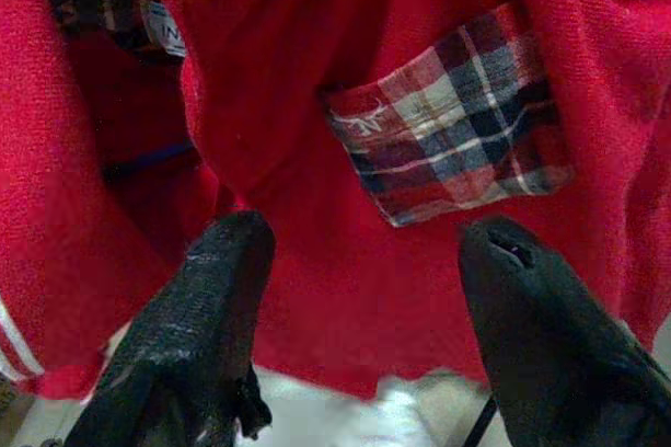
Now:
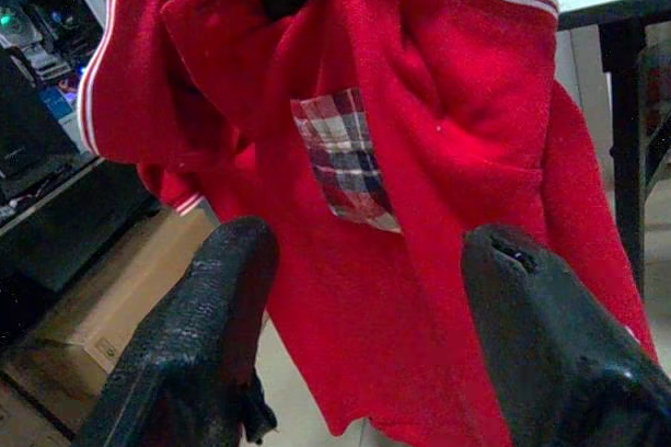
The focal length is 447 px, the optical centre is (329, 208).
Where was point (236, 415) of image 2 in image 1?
on the gripper
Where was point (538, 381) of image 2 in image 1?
on the gripper
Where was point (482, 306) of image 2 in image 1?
on the gripper
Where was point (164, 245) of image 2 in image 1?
hidden
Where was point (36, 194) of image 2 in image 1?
out of view
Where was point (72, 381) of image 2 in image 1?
hidden
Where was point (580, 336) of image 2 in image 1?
on the gripper
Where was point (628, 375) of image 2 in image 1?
on the gripper
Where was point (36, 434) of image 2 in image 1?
out of view
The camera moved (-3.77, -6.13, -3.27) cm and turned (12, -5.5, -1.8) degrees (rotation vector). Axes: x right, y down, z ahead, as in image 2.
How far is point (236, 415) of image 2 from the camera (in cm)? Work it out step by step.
Match in image 1: it moves with the camera, so can't triangulate
Depth by eye ≈ 7.0 cm
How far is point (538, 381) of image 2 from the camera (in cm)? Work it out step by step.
Match in image 1: it moves with the camera, so can't triangulate
Depth by eye ≈ 6.7 cm
